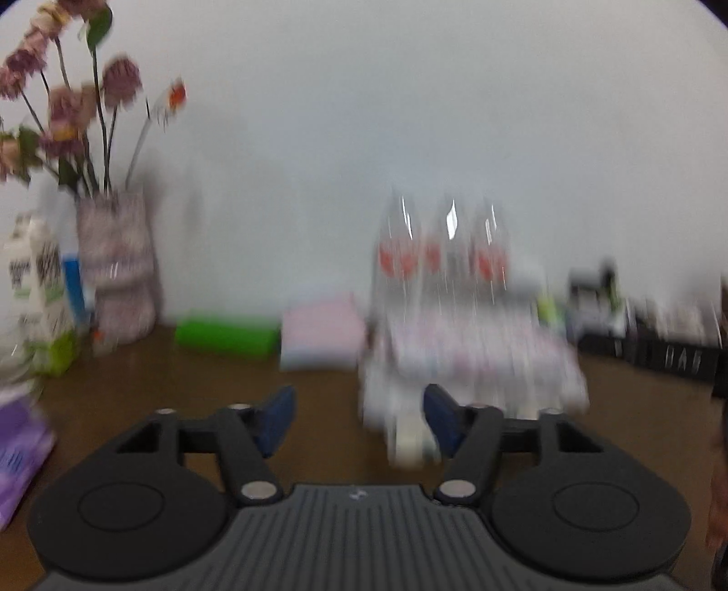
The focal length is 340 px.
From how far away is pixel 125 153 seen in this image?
44.0cm

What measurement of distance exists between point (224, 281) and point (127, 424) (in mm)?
306

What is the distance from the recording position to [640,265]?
0.568 metres

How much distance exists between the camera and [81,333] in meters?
0.420

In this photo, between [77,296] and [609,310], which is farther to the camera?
[609,310]

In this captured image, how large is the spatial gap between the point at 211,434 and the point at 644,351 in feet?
2.387

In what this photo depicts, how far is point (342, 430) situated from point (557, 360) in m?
0.225

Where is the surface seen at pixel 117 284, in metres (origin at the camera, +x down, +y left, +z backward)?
(-0.035, 0.365, -0.415)

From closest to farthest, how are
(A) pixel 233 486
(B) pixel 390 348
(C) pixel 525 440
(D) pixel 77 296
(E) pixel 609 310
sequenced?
(A) pixel 233 486 → (C) pixel 525 440 → (B) pixel 390 348 → (D) pixel 77 296 → (E) pixel 609 310

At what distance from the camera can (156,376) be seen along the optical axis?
38.5 cm

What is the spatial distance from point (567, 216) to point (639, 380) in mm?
323

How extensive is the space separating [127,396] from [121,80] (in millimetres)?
396

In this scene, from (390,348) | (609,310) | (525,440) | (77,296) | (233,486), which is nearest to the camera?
(233,486)

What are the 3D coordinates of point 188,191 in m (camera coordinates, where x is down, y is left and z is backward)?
(-0.191, 0.282, -0.483)

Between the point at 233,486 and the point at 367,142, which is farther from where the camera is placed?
the point at 367,142

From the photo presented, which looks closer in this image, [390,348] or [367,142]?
[390,348]

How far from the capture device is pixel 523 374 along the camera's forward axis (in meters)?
0.281

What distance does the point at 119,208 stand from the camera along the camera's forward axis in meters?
0.386

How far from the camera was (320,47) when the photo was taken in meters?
0.412

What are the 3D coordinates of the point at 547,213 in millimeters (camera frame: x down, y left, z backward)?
(-169, -331, -527)

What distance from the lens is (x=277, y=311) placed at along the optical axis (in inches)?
22.44

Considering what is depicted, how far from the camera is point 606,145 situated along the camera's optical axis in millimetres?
469

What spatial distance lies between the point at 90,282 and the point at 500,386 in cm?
55.5
